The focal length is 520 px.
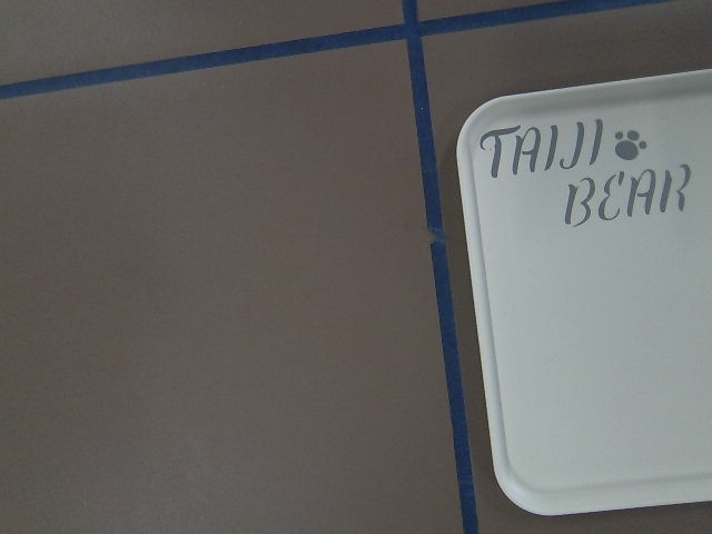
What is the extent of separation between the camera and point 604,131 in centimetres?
33.1

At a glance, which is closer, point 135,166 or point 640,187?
point 640,187

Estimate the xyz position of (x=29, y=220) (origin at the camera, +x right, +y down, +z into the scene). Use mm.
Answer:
(-228, -34, 360)

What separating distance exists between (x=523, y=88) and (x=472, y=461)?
0.25 meters

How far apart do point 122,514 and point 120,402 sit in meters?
0.08

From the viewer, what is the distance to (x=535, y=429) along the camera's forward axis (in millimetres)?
337

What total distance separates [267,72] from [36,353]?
25.2cm

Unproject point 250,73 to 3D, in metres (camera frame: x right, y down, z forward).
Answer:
(-0.071, -0.132, 0.348)

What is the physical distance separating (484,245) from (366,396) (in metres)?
0.13

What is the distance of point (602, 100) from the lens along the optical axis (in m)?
0.33

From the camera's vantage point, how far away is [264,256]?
0.35 m

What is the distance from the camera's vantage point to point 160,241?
354mm

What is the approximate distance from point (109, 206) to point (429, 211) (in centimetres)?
21.9

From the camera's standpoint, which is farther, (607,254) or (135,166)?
(135,166)

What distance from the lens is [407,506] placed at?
34.5cm

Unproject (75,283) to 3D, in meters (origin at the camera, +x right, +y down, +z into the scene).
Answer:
(-0.195, 0.009, 0.359)

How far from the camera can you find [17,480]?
364 mm

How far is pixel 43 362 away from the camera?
1.185 ft

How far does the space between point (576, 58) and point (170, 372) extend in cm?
34.0

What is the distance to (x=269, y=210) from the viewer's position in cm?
34.9
